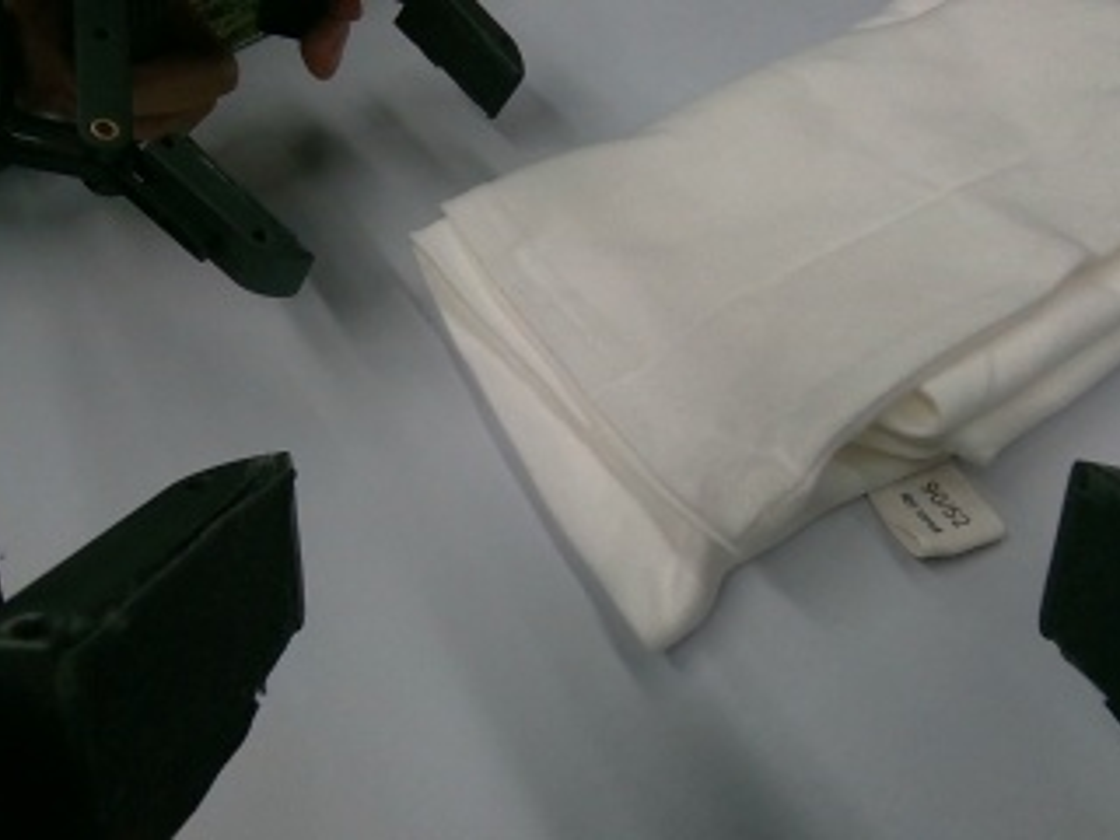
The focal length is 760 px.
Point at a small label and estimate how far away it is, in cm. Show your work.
Position in the image: (936, 516)
Endpoints: (892, 536), (982, 496)
Size in the image = √((982 − 892)² + (536 − 496)²) = 98 px
True size ≈ 2.2 cm
Distance = focal length × true size ÷ size in the image = 760 × 2.2 ÷ 98 = 17.1 cm
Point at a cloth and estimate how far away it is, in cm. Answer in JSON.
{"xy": [834, 295], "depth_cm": 17.2}
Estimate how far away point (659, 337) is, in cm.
18.3
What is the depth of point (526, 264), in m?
0.206
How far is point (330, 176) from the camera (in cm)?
27.1
